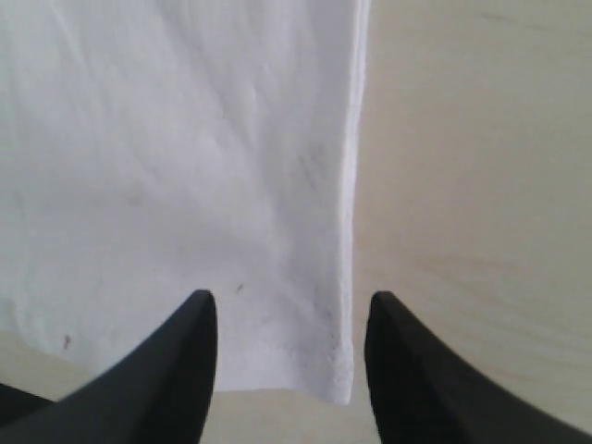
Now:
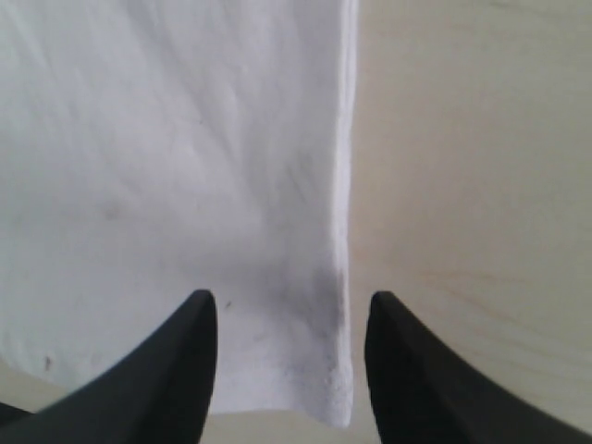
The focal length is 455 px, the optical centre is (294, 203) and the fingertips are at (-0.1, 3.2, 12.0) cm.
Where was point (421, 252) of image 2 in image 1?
[420, 238]
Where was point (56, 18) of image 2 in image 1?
[96, 17]
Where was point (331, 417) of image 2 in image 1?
[333, 394]
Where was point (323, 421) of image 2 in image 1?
[325, 399]
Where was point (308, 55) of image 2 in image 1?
[323, 56]
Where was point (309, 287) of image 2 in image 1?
[316, 270]
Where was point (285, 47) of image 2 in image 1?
[302, 49]
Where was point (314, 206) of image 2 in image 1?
[323, 193]
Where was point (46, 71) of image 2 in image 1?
[83, 65]
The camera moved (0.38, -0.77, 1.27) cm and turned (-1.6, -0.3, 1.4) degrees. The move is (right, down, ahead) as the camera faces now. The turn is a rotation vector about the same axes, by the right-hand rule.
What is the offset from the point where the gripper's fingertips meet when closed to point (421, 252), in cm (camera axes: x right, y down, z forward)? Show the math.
Same point in image 1: (420, 238)
Lens distortion: small
With the camera's turn undone = (420, 238) rotated by (1.6, 0.3, -1.4) degrees = (423, 222)
Disparity in y = 222 - 252 = -30 px
Pixels from centre = 222 - 203 = 19 px
Depth = (focal length * move down - pixels from centre * move ahead) / disparity = (455 * (-0.77) - 19 * 1.27) / (-30) = (-350.35 - 24.13) / (-30) = -374.48 / (-30) = 12.5 cm
Right of the camera = (x - centre x) * depth / focal length = (421 - 294) * 12.5 / 455 = 3.5 cm
Down from the camera = (y - centre y) * depth / focal length = (252 - 203) * 12.5 / 455 = 1.3 cm
From the fingertips = (right, down, depth) - fingertips = (3.5, 1.3, 12.5) - (-0.1, 3.2, 12.0) = (3.6, -1.9, 0.5) cm
Between the fingers? maybe
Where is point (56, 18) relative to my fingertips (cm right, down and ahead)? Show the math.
Same point in image 1: (96, 17)
Lens distortion: small
With the camera's turn undone = (96, 17) rotated by (1.6, 0.3, -1.4) degrees = (92, 7)
Disparity in x = 92 - 56 = 36 px
Pixels from centre = 92 - 294 = -202 px
Depth = (focal length * move right - pixels from centre * move ahead) / disparity = (455 * 0.38 - (-202) * 1.27) / 36 = (172.9 - (-256.54)) / 36 = 429.44 / 36 = 11.9 cm
Right of the camera = (x - centre x) * depth / focal length = (56 - 294) * 11.9 / 455 = -6.2 cm
Down from the camera = (y - centre y) * depth / focal length = (18 - 203) * 11.9 / 455 = -4.8 cm
From the fingertips = (right, down, depth) - fingertips = (-6.2, -4.8, 11.9) - (-0.1, 3.2, 12.0) = (-6.1, -8.0, -0.1) cm
Between the fingers? no
